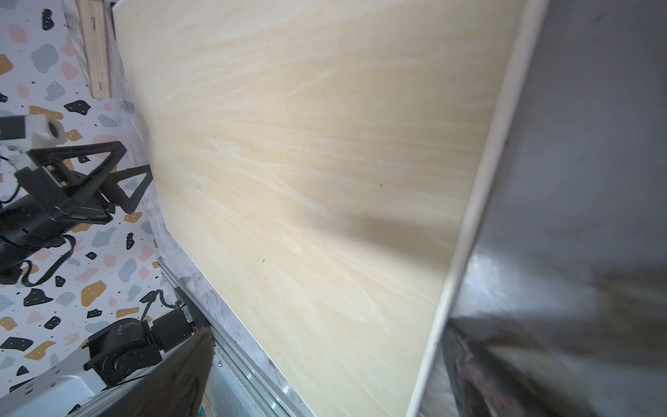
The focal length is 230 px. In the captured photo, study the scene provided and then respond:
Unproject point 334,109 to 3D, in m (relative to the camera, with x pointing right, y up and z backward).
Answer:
(0.002, 0.038, -0.099)

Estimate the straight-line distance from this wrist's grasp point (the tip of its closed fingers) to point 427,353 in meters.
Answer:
0.045

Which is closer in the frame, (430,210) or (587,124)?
(587,124)

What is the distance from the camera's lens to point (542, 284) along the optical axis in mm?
68

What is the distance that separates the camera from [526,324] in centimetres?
7.4

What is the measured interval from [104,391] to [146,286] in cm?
36.2

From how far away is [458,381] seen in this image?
85 millimetres

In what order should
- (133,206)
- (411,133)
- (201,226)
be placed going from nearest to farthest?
1. (411,133)
2. (201,226)
3. (133,206)

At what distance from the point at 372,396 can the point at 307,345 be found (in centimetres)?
5.5

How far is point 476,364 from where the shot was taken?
0.243 ft

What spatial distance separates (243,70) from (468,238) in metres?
0.138

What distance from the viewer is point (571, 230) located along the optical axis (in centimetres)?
6.0

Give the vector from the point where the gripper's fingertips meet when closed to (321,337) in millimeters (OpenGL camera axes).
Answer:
(-5, -30, -59)

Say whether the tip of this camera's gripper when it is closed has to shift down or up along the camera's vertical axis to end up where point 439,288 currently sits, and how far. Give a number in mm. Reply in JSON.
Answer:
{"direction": "up", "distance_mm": 21}

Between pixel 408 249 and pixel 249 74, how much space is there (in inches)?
4.68

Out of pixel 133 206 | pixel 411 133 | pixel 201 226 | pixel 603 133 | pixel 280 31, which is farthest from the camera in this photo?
pixel 133 206

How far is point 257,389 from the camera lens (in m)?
0.312

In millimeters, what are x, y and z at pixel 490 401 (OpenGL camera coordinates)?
(48, -53, -69)

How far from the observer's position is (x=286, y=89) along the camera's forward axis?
4.48 inches

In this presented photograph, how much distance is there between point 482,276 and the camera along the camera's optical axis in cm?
7.9

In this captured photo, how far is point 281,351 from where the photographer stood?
0.208 meters

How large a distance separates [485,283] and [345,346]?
0.301 feet

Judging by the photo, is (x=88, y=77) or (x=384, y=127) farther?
(x=88, y=77)

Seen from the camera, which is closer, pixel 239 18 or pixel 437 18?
pixel 437 18

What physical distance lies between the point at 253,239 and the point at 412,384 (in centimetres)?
13.6

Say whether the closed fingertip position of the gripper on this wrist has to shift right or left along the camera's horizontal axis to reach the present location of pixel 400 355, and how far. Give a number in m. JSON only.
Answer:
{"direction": "right", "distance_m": 0.034}

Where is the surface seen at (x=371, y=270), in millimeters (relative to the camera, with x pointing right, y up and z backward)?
(20, -28, -112)
